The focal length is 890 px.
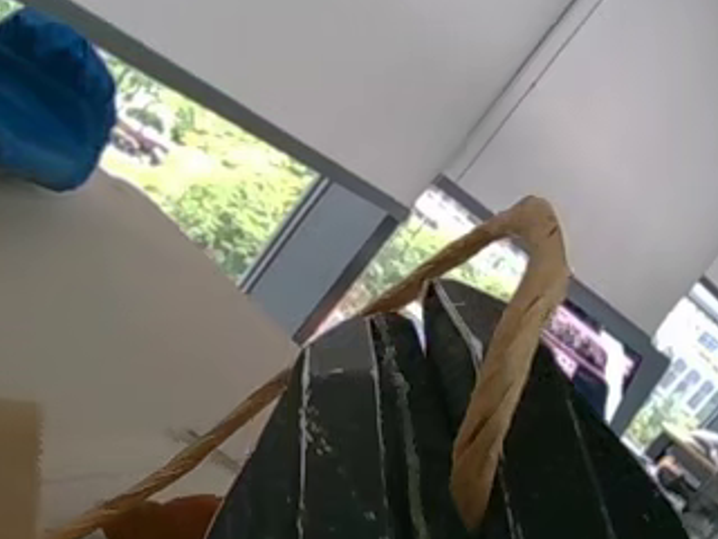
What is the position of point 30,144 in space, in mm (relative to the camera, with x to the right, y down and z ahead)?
(-227, -87, 609)

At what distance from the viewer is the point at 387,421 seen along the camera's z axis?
2.68 inches

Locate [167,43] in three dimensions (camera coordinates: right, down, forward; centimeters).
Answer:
(-20.1, -23.8, 93.1)

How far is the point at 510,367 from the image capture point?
68 mm

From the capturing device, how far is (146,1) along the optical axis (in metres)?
0.885

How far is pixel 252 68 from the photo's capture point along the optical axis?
1.036m

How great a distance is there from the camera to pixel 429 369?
76mm

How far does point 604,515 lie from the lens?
0.200ft

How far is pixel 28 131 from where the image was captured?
24.56 inches

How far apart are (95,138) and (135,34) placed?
0.257m

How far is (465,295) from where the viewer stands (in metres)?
0.086

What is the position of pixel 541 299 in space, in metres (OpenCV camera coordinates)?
(0.014, 0.002, 0.070)

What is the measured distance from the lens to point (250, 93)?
105.5 centimetres
